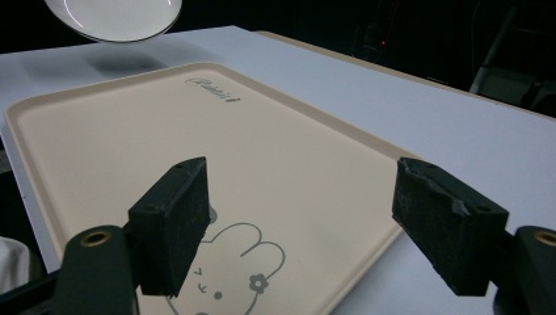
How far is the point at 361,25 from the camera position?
1599mm

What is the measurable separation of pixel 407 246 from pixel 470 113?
0.922 ft

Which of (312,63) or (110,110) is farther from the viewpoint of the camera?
(312,63)

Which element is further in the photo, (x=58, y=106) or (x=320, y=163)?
(x=58, y=106)

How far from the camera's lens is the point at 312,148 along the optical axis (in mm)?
287

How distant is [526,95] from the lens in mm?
1274

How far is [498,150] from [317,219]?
0.238 metres

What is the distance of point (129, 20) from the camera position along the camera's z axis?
1.378ft

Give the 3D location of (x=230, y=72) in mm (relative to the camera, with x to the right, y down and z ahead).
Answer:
(-72, -128, 432)

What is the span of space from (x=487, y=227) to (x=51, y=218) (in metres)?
0.240

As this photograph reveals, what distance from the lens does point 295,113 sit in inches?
13.60

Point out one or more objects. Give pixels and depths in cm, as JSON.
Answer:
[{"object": "plate", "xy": [114, 16], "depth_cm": 41.4}]

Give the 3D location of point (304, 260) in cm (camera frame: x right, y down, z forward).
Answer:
(1.7, 6.6, 18.1)

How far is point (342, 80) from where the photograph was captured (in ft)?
1.515

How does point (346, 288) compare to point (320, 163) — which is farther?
point (320, 163)

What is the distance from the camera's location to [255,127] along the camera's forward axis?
0.317m

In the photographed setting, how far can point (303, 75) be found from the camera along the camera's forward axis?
0.472 metres

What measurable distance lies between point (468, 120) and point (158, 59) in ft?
1.627
